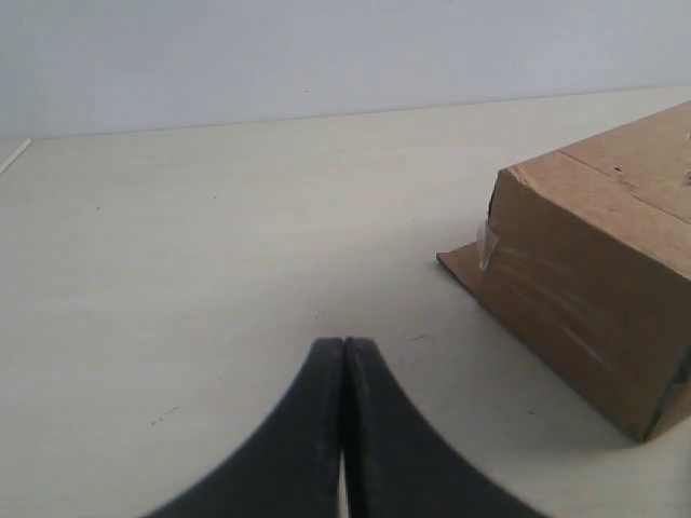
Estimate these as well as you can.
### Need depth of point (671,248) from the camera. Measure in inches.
9.8 in

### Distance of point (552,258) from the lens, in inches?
11.7 in

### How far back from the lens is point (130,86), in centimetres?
63.4 cm

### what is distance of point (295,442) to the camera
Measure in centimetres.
7.5 cm

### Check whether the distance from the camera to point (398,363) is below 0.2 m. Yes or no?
no

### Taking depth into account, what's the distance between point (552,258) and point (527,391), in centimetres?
8.1 cm

